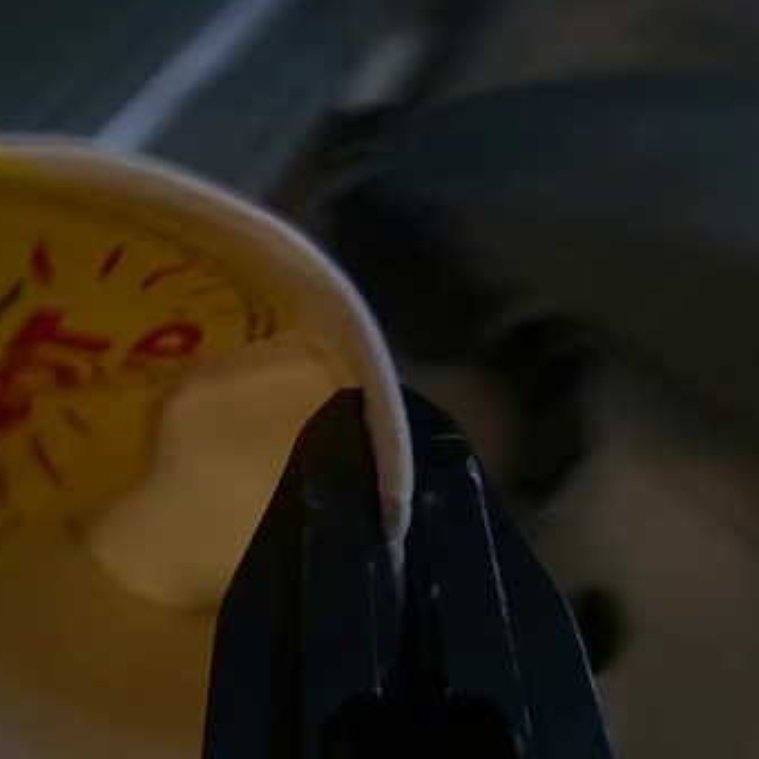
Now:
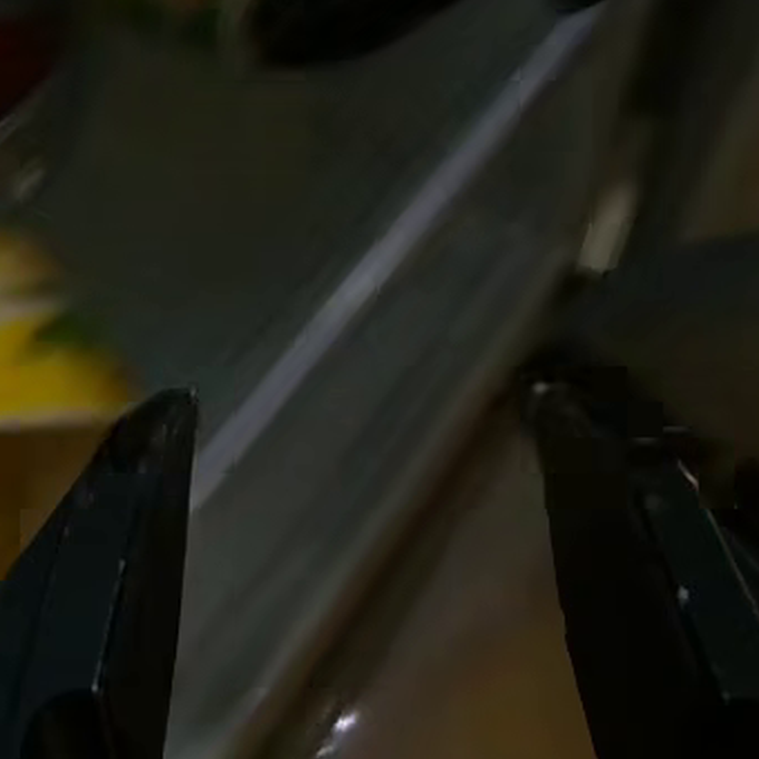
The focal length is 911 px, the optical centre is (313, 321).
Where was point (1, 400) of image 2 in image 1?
moved
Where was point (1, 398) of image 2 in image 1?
moved
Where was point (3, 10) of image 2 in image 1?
out of view
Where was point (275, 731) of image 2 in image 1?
hidden
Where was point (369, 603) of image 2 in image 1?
hidden
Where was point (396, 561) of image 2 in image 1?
hidden
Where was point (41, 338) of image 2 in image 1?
moved
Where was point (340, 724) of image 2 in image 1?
hidden
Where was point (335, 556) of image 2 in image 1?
hidden
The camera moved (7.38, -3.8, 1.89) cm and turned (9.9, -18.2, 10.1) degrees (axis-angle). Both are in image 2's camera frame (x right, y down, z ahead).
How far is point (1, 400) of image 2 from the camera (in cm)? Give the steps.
Same point in image 1: it moved, so can't triangulate
Estimated depth ≈ 20.8 cm
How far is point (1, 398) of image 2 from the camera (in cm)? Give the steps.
Same point in image 1: it moved, so can't triangulate
Estimated depth ≈ 20.9 cm
